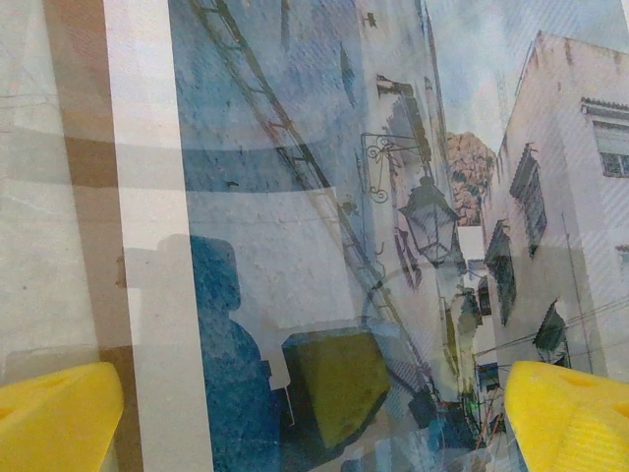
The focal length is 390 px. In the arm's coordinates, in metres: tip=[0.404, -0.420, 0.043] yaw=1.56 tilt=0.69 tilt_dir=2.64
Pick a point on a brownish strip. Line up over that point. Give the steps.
Brownish strip: pixel (74, 98)
Where the gripper would land: (292, 371)
Gap right in the image ≈ -0.058 m
Gap up in the image ≈ 0.070 m
Image right, in the arm's axes = (cos(yaw), sin(yaw)) = (cos(1.56), sin(1.56)) = (0.011, 1.000)
Image up, in the arm's axes = (-sin(yaw), cos(yaw)) = (-1.000, 0.011)
Move = gap right * image right + gap up * image up = -0.058 * (0.011, 1.000) + 0.070 * (-1.000, 0.011) = (-0.071, -0.057) m
Target = tip + move = (0.404, -0.420) + (-0.071, -0.057) = (0.333, -0.477) m
Distance to move = sqrt((-0.071)^2 + (-0.057)^2) = 0.091 m
Lined up before the move (within 0.02 m)? 0.091 >= 0.02, so no
